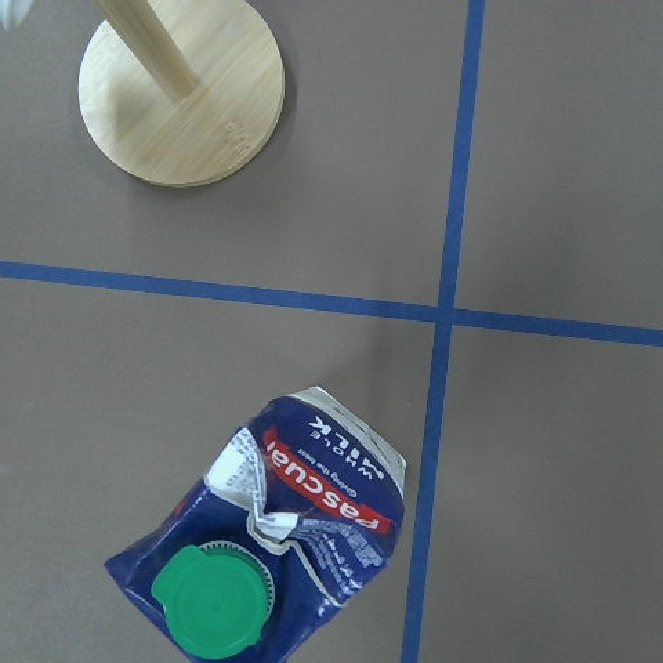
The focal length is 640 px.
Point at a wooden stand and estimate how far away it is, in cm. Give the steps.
Pixel: (181, 102)
Edge pixels: (79, 93), (283, 93)
Size in pixels = 283 − 79 = 204 px
Actual size ≈ 12.6 cm
Depth = focal length × actual size ÷ size in pixels = 640 × 12.6 ÷ 204 = 39.5 cm
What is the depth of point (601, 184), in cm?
38.6
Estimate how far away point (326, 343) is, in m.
0.39
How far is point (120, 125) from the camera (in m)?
0.39
